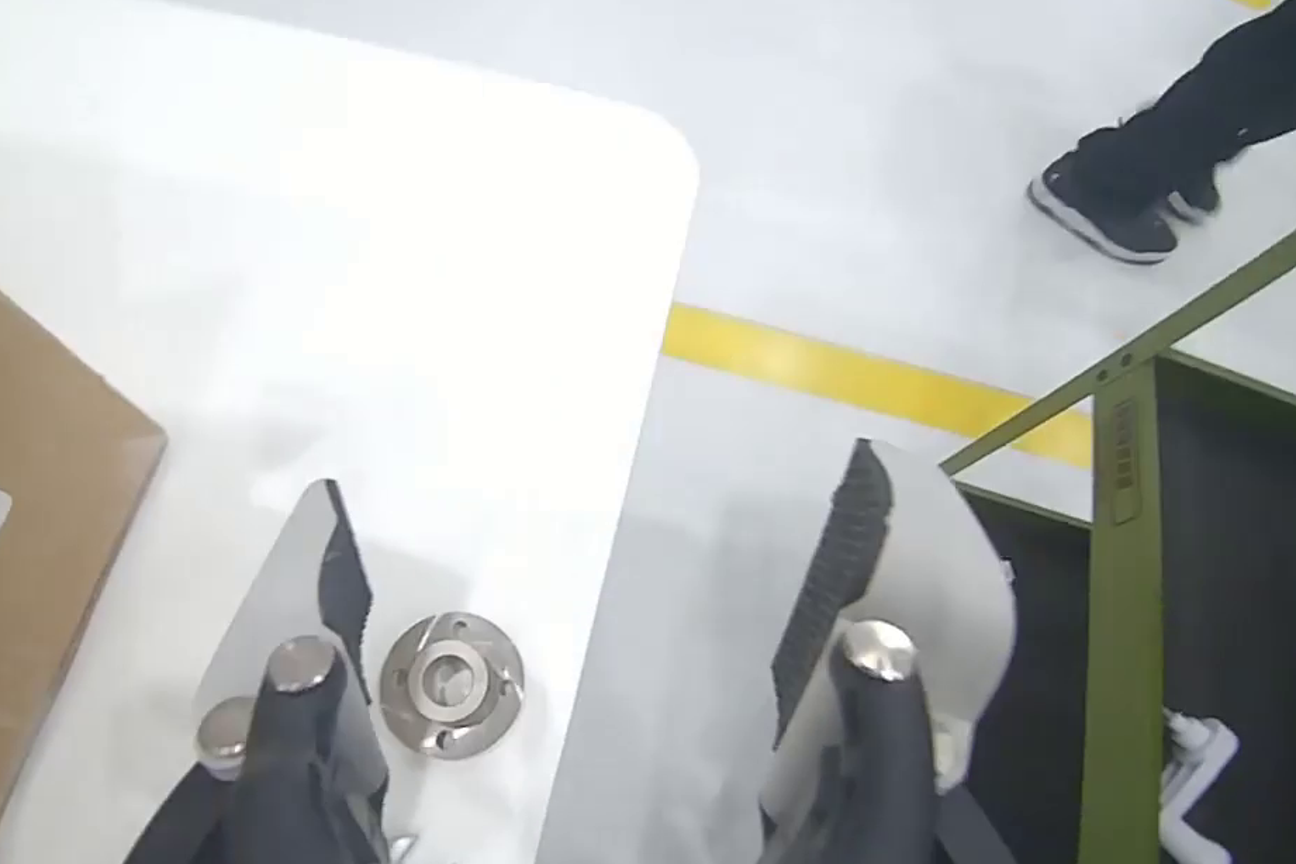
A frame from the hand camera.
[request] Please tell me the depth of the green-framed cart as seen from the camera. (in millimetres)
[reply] 506 mm, roughly.
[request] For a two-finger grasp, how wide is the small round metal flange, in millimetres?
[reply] 56 mm wide.
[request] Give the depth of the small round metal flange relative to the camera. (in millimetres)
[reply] It's 256 mm away.
